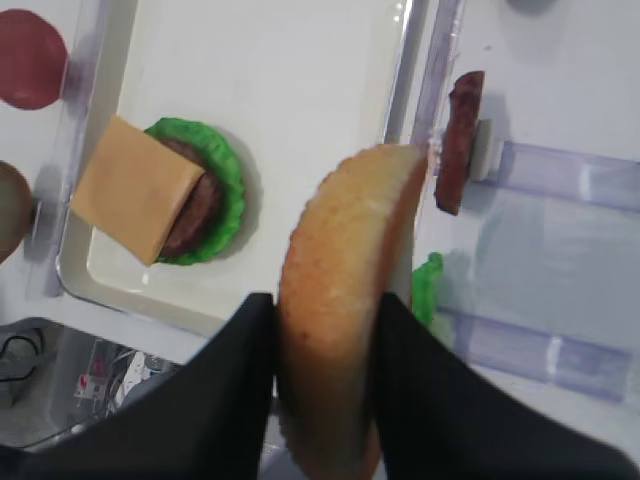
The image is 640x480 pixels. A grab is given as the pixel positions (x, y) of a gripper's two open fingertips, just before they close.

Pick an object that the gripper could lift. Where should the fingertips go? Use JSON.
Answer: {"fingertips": [[426, 138], [491, 146]]}

